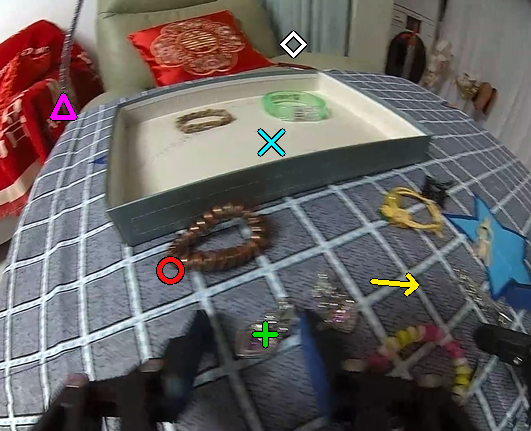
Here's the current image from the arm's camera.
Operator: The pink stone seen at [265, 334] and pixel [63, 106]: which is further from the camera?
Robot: pixel [63, 106]
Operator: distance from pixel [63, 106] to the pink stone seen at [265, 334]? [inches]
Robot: ~35.3 inches
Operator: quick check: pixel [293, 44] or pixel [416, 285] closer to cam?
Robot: pixel [416, 285]
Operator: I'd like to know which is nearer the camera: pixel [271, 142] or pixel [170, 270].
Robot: pixel [170, 270]
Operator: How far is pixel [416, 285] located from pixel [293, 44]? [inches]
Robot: ~50.9 inches
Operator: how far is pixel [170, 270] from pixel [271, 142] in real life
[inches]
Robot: ~5.9 inches
